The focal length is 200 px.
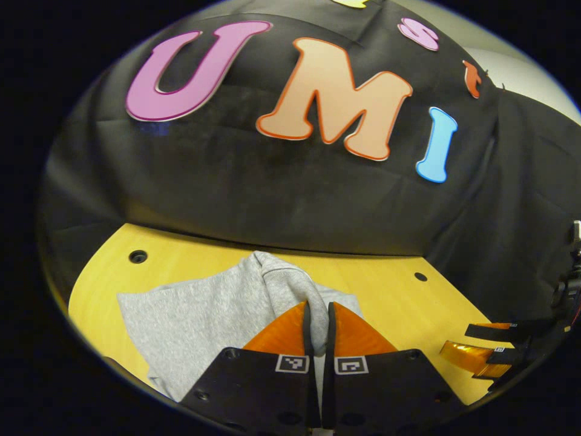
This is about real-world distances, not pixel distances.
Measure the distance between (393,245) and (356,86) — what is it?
50.7 centimetres

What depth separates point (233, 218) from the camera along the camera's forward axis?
0.437 m

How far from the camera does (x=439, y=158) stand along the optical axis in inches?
16.28

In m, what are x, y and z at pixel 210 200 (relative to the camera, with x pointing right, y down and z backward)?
(-0.181, -0.045, -0.407)

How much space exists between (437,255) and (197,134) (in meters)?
0.841

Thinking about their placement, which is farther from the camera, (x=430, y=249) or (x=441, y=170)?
(x=430, y=249)

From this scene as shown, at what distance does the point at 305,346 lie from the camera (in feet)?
0.248

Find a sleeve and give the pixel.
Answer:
[293, 285]

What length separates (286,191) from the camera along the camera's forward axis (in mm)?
420

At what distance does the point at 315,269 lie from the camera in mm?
453

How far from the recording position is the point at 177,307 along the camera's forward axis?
242mm

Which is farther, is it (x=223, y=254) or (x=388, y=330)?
(x=223, y=254)

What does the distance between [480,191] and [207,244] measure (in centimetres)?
89.3

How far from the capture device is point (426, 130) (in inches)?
14.93

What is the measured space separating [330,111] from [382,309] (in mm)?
493

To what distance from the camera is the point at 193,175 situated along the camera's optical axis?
1.219ft

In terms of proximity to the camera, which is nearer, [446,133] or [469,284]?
[446,133]

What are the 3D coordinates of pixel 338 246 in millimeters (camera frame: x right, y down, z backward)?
(129, 87, -507)
